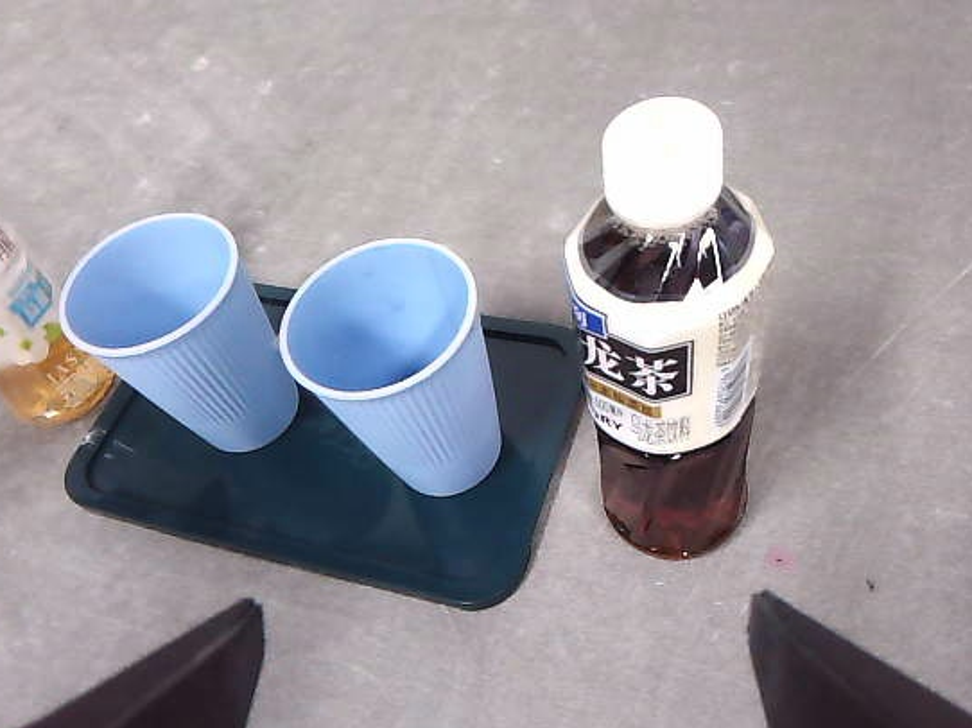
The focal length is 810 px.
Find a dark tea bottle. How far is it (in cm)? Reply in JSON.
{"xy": [668, 259], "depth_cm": 22.1}
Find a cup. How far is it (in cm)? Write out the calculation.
Location: (162, 303)
Endpoints: (145, 394), (242, 265)
Apparent size = √((242 - 145)² + (394 - 265)²) = 161 px
Actual size ≈ 7.6 cm
Distance from the camera = focal length · actual size / apparent size = 810 · 7.6 / 161 = 38.2 cm
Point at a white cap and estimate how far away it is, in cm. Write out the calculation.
Location: (664, 142)
Endpoints: (661, 97), (661, 228)
Apparent size = 228 - 97 = 131 px
Actual size ≈ 3.5 cm
Distance from the camera = focal length · actual size / apparent size = 810 · 3.5 / 131 = 21.6 cm
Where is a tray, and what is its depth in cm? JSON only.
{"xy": [309, 501], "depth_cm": 41.3}
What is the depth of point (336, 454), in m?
0.426
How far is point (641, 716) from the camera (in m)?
0.331
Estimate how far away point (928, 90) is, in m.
0.481
